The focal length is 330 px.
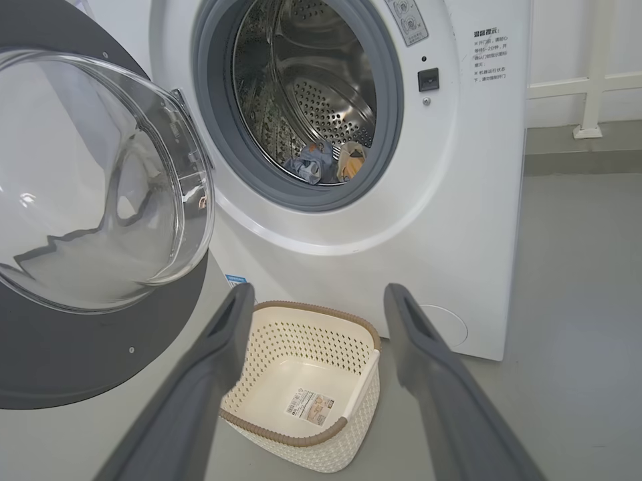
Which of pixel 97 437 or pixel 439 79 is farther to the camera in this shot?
pixel 97 437

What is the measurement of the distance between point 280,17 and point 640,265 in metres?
0.831

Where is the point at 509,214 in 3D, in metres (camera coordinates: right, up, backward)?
(0.210, 0.029, -0.369)

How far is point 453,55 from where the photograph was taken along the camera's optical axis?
12.43 inches

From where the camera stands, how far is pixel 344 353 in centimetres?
56.3

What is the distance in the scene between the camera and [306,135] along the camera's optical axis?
0.703 m

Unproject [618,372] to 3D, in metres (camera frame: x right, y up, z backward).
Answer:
(0.430, -0.191, -0.468)

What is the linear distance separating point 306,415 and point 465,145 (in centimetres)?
45.8

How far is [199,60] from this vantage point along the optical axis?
45.0 cm

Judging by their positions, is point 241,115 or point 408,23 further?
point 241,115

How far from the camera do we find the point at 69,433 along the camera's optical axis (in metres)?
0.606

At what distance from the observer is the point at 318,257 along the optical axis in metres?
0.556

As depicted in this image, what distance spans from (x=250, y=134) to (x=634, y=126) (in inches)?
40.92

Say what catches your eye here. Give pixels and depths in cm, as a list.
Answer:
- steel drum (315,86): 70.3 cm

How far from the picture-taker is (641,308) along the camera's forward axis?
0.543 meters

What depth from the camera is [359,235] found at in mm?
509

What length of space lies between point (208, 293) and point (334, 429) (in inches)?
22.84

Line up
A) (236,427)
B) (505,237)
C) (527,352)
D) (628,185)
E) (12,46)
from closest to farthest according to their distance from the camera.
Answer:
(12,46), (505,237), (236,427), (527,352), (628,185)
